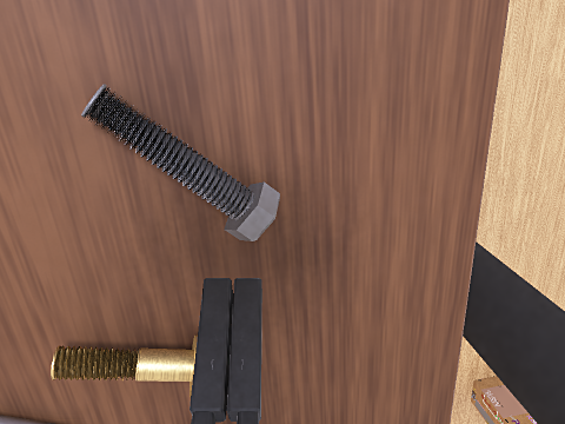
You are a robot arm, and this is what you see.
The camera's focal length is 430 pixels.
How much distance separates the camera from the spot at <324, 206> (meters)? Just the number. 0.161
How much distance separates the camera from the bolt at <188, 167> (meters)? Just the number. 0.131
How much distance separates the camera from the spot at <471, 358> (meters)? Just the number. 1.456
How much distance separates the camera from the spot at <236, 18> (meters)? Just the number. 0.130
